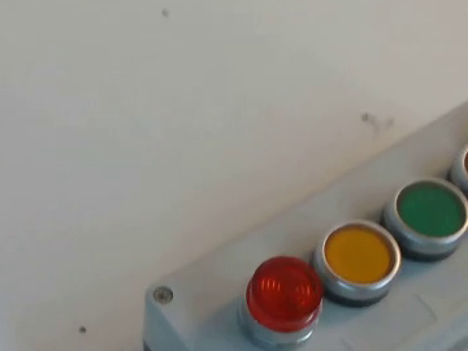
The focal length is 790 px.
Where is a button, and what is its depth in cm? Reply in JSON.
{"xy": [355, 260], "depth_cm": 27.3}
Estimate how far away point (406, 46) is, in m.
0.42
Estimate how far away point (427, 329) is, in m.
0.27
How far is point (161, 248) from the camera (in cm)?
37.0
